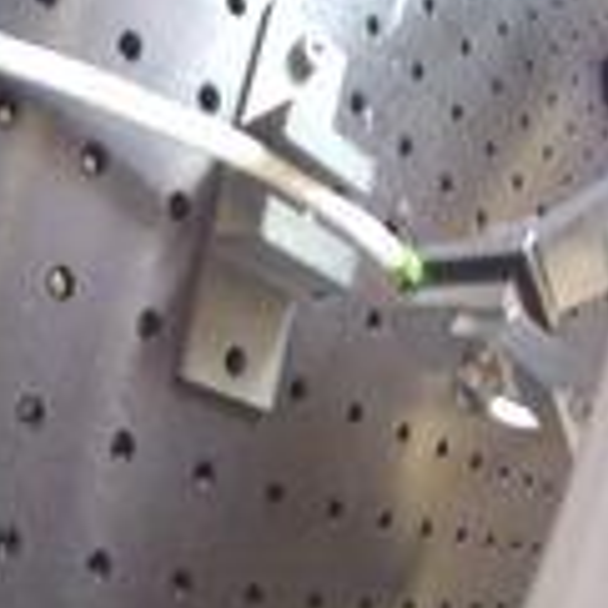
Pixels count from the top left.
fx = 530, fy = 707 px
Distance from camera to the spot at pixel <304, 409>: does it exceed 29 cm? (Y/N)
N
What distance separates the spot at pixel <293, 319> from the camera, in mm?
157 mm
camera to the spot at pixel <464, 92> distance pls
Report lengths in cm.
20.5 cm
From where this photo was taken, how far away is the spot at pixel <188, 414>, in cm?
13.8 cm
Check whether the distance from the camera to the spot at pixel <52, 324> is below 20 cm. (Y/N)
Y
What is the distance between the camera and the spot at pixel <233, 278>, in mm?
141 mm
